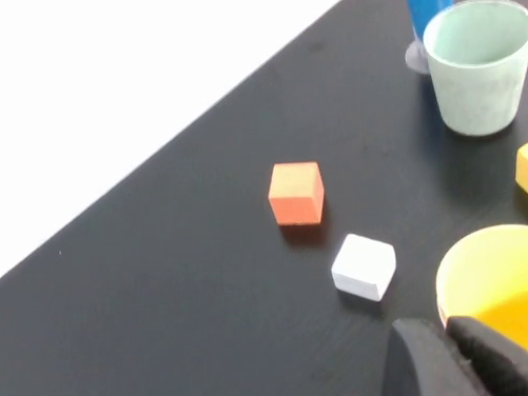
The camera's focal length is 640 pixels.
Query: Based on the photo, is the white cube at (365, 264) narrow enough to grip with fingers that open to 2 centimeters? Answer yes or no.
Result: no
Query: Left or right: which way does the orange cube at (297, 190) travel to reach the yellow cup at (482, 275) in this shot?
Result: right
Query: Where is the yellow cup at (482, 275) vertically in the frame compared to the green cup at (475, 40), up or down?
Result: down
